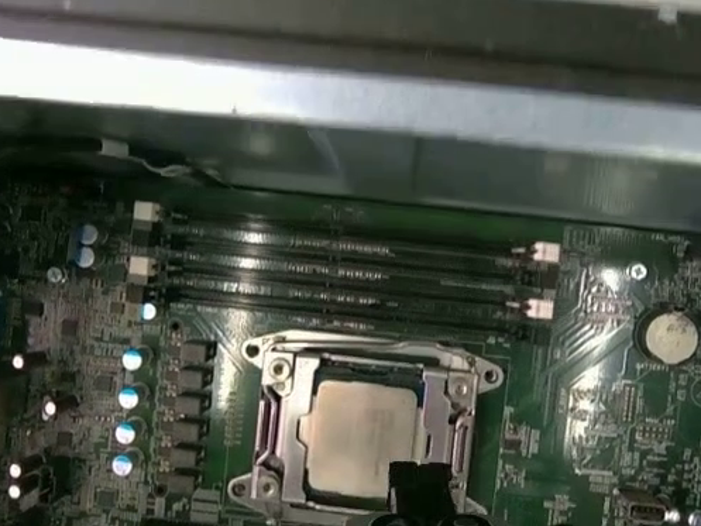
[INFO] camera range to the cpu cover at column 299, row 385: 8.5 inches
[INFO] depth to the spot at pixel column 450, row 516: 4.6 inches
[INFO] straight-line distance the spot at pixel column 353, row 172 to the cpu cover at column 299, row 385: 3.4 inches
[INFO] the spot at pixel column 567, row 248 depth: 8.4 inches
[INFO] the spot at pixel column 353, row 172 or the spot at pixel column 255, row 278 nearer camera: the spot at pixel column 353, row 172
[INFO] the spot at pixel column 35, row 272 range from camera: 9.1 inches
